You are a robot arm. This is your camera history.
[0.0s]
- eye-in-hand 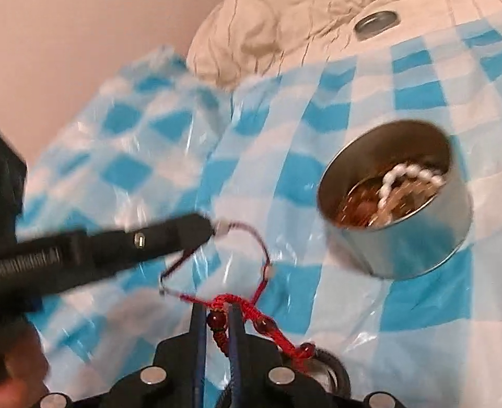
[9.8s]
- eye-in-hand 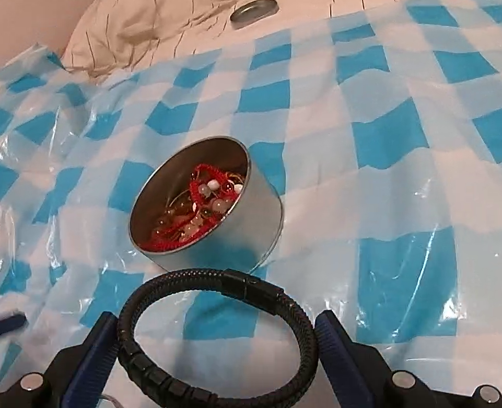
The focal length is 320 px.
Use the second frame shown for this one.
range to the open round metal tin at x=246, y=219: 7 inches
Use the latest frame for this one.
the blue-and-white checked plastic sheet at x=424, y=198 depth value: 6 inches
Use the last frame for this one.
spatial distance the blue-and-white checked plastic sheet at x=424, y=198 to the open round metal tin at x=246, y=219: 4 inches
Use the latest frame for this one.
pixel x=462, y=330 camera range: 5 inches
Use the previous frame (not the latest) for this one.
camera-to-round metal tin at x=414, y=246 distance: 6 inches
